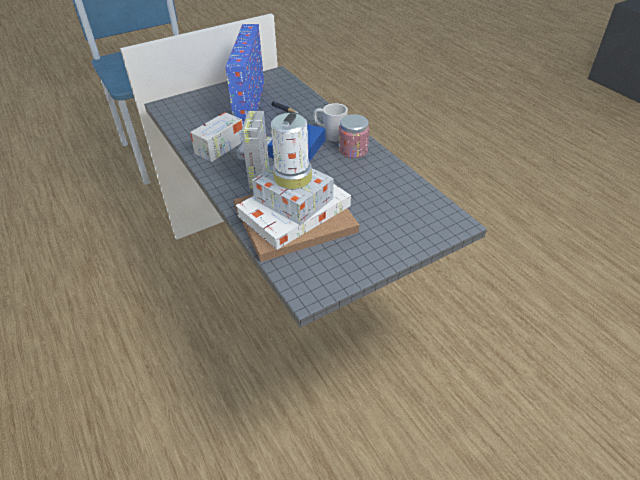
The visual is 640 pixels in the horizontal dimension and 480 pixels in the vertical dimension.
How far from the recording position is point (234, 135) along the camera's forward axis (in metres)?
1.434

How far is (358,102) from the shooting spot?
2931mm

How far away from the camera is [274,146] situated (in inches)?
42.21

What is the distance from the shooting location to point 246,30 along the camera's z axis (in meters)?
1.560

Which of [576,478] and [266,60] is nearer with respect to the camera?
[576,478]

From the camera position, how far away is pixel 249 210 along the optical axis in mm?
1169

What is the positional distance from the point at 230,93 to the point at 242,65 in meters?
0.089

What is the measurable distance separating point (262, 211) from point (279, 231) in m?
0.080

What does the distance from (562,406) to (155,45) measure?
1.686 meters

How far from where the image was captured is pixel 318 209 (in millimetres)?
1159

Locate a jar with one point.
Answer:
(353,136)

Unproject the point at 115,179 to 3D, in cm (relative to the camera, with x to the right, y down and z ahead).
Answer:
(-96.9, -28.7, 243.7)

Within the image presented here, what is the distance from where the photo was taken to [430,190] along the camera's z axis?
1.302 metres

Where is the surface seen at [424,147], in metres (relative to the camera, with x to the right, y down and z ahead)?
(0.527, -0.466, 2.593)

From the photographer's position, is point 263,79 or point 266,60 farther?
point 266,60

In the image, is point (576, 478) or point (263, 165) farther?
point (576, 478)

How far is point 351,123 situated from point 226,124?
0.344 m

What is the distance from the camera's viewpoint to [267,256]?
1.125 metres
